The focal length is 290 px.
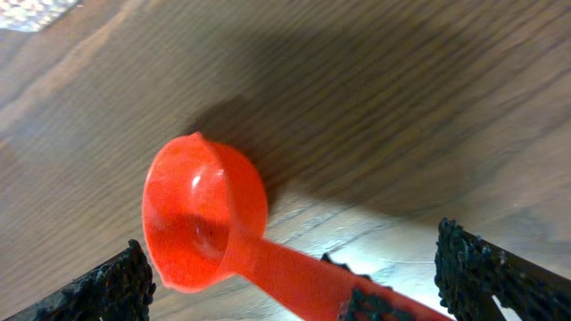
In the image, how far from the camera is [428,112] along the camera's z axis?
0.409 feet

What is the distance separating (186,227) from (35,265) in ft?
0.468

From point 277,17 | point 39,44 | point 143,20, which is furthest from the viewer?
point 39,44

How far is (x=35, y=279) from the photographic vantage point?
0.672ft

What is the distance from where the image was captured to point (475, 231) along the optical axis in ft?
0.396

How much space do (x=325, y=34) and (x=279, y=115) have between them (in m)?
0.044

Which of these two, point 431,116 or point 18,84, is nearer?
point 431,116

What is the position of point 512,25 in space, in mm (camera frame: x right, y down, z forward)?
(91, -53, 114)

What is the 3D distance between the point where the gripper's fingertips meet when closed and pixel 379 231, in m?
0.059

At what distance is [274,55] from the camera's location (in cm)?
14.4

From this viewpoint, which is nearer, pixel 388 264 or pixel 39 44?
pixel 388 264

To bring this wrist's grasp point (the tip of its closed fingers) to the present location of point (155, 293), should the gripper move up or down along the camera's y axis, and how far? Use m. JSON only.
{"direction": "down", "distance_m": 0.047}

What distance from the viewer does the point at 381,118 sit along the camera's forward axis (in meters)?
0.131

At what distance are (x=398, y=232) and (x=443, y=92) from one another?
64 mm

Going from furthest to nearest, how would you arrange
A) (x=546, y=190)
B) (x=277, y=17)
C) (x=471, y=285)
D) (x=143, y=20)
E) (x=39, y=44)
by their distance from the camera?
(x=39, y=44)
(x=143, y=20)
(x=277, y=17)
(x=546, y=190)
(x=471, y=285)

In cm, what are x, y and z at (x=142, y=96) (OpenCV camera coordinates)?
(-8.3, -3.7, 17.1)

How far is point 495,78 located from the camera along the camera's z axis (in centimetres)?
11.6

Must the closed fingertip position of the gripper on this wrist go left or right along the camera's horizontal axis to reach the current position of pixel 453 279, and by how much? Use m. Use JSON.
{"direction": "right", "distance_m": 0.048}

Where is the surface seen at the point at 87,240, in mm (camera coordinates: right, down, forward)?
(-128, 53, 188)

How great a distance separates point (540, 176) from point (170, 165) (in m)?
0.162

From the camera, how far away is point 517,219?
11.6 centimetres

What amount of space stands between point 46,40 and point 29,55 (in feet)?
0.062

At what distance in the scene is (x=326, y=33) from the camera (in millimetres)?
136

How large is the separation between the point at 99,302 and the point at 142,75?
0.133 m

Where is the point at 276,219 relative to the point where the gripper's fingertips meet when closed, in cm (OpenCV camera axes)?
(-0.3, -0.4, 5.3)

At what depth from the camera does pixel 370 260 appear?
13.4cm

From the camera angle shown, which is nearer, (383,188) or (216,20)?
(383,188)
